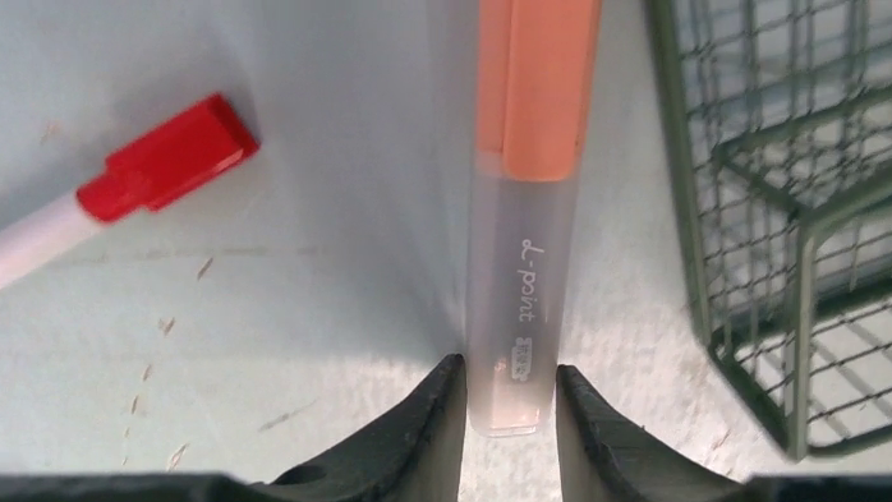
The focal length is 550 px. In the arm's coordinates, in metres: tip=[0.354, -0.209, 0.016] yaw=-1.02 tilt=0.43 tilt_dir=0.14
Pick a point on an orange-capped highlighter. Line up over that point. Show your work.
Orange-capped highlighter: pixel (538, 32)
Spot straight below the gripper: (506, 374)
Offset right in the image ≈ 0.003 m
Offset up in the image ≈ 0.083 m
Image right, in the arm's axes = (cos(yaw), sin(yaw)) = (cos(-1.02), sin(-1.02)) = (0.523, -0.852)
Image up, in the arm's axes = (-sin(yaw), cos(yaw)) = (0.852, 0.523)
Move = offset right · image right + offset up · image up = 0.003 · (0.523, -0.852) + 0.083 · (0.852, 0.523) = (0.072, 0.041) m
New position = tip + move = (0.354, -0.209) + (0.072, 0.041) = (0.426, -0.168) m
Distance to move = √(0.072² + 0.041²) = 0.083 m
Lined up before moving (within 0.02 m)? 0.083 ≥ 0.02, so no
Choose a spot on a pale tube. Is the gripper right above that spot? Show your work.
Pale tube: pixel (523, 211)
Spot straight below the gripper: (506, 374)
Offset right in the image ≈ 0.001 m
Offset up in the image ≈ 0.050 m
Image right, in the arm's axes = (cos(yaw), sin(yaw)) = (cos(-1.02), sin(-1.02)) = (0.523, -0.852)
Image up, in the arm's axes = (-sin(yaw), cos(yaw)) = (0.852, 0.523)
Move = offset right · image right + offset up · image up = 0.001 · (0.523, -0.852) + 0.050 · (0.852, 0.523) = (0.043, 0.025) m
New position = tip + move = (0.354, -0.209) + (0.043, 0.025) = (0.397, -0.184) m
Distance to move = √(0.043² + 0.025²) = 0.050 m
Lined up (within 0.02 m)? 0.050 ≥ 0.02, so no
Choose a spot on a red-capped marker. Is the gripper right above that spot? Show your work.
Red-capped marker: pixel (199, 143)
Spot straight below the gripper: (506, 374)
Offset right in the image ≈ -0.060 m
Offset up in the image ≈ 0.065 m
Image right, in the arm's axes = (cos(yaw), sin(yaw)) = (cos(-1.02), sin(-1.02)) = (0.523, -0.852)
Image up, in the arm's axes = (-sin(yaw), cos(yaw)) = (0.852, 0.523)
Move = offset right · image right + offset up · image up = -0.060 · (0.523, -0.852) + 0.065 · (0.852, 0.523) = (0.024, 0.085) m
New position = tip + move = (0.354, -0.209) + (0.024, 0.085) = (0.378, -0.124) m
Distance to move = √(0.024² + 0.085²) = 0.088 m
Lined up (within 0.02 m)? 0.088 ≥ 0.02, so no
